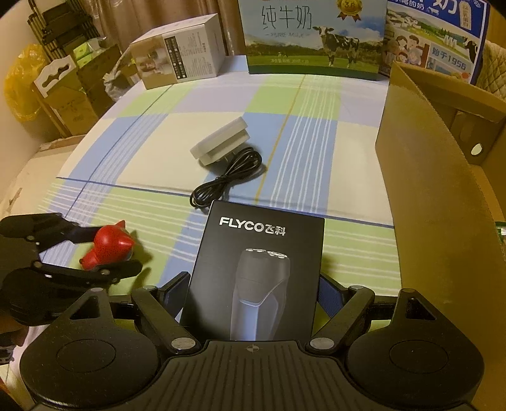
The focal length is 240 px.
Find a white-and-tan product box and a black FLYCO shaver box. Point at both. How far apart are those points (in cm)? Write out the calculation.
White-and-tan product box: pixel (180, 57), depth ≈ 39.5 cm
Black FLYCO shaver box: pixel (259, 271), depth ≈ 12.4 cm
Difference in the image plane ≈ 39.9 cm
Depth difference = 39.5 − 12.4 = 27.1 cm
Distance = √(difference in the image plane² + depth difference²) = √(39.9² + 27.1²) = 48.2 cm
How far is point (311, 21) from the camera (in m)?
0.30
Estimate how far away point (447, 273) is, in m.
0.11
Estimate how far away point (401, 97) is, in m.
0.17
